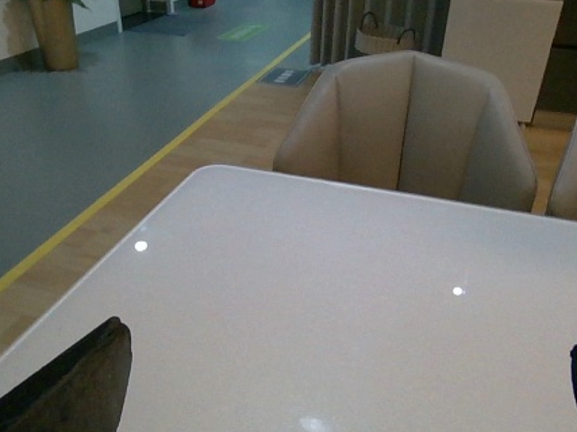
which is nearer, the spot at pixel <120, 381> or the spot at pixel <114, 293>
the spot at pixel <120, 381>
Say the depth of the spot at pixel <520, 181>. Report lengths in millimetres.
836 mm
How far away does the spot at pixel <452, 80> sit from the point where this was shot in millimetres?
880 mm
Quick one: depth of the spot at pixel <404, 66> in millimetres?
899 mm
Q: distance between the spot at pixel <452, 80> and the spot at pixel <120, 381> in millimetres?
876 mm
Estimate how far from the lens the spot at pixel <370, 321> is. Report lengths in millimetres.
600 mm
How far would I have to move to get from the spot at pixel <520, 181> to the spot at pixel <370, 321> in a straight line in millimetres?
400 mm
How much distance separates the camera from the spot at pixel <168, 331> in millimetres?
582 mm
